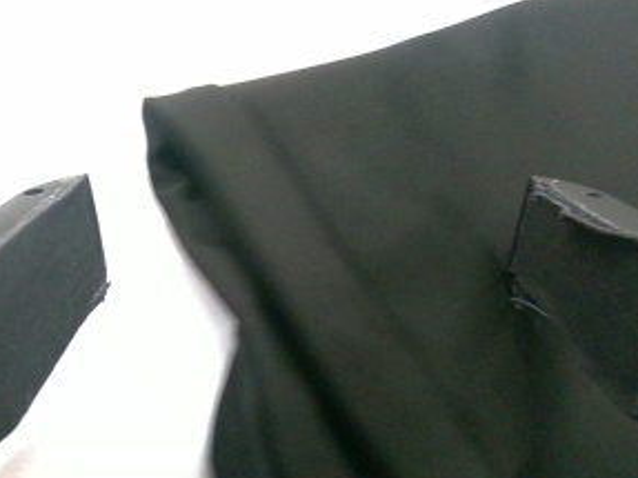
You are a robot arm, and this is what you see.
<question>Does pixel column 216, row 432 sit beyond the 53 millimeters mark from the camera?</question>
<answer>yes</answer>
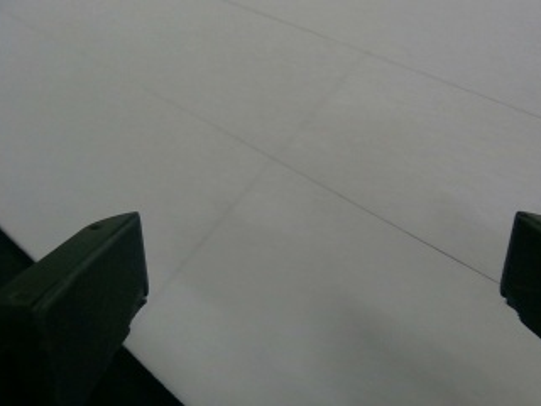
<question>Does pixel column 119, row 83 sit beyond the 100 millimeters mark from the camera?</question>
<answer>yes</answer>
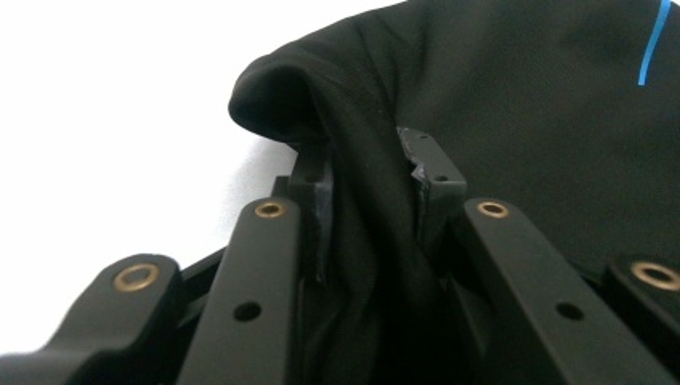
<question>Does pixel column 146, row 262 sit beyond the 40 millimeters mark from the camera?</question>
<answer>yes</answer>
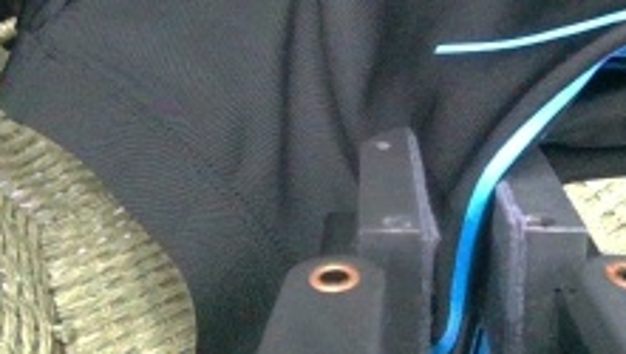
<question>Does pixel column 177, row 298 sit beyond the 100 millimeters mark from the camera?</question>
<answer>yes</answer>
